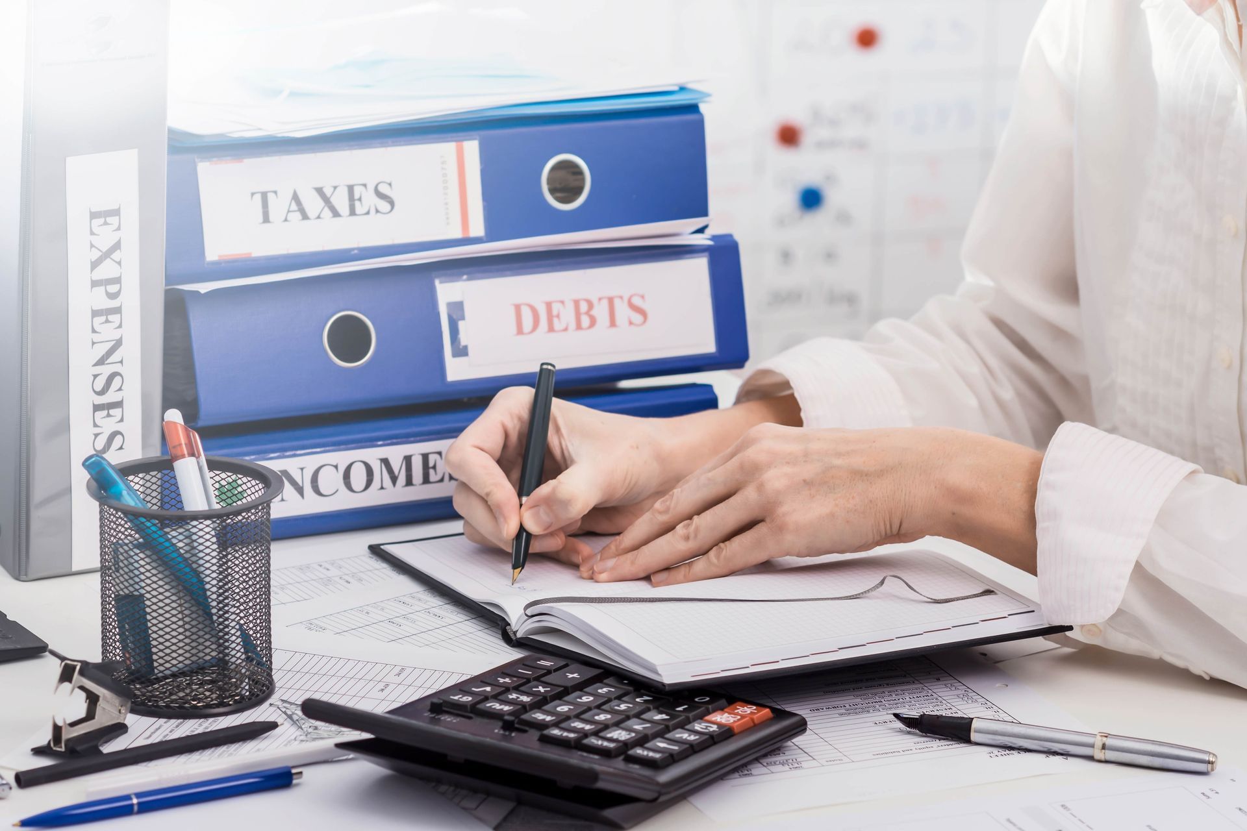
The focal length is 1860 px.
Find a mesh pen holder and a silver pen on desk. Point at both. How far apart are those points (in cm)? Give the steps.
Mesh pen holder: at (189, 591), depth ≈ 75.2 cm
Silver pen on desk: at (1064, 743), depth ≈ 73.8 cm
Difference in the image plane ≈ 35.5 cm
Depth difference = 75.2 − 73.8 = 1.4 cm
Straight-line distance = √(difference in the image plane² + depth difference²) = √(35.5² + 1.4²) = 35.5 cm
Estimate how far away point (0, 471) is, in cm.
92.8
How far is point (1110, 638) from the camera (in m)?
0.835
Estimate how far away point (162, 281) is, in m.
0.931
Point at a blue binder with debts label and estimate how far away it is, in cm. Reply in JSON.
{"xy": [454, 330], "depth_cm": 102.7}
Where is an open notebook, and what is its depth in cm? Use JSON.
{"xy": [733, 609], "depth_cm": 81.5}
